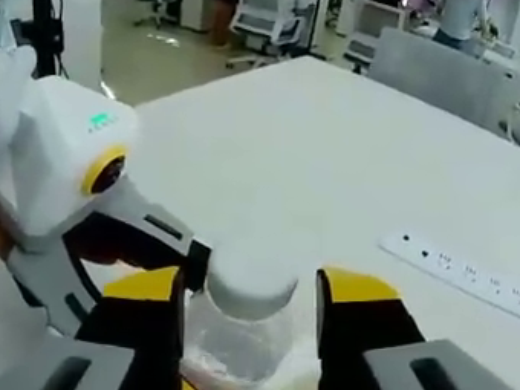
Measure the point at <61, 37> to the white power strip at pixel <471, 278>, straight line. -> 28.4 inches
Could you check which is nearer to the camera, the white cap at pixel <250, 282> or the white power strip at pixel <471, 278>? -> The white cap
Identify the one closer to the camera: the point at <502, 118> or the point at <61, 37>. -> The point at <61, 37>
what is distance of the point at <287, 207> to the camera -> 15.7 inches
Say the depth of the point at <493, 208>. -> 17.7 inches
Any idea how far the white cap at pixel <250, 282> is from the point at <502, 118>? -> 104.8 inches
